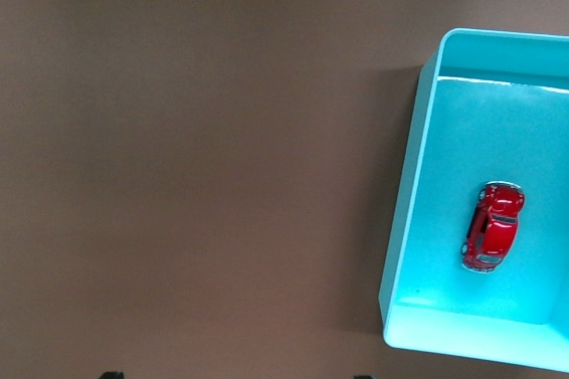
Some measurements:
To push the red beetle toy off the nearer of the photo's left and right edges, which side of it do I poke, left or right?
left
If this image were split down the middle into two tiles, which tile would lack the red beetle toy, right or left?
left
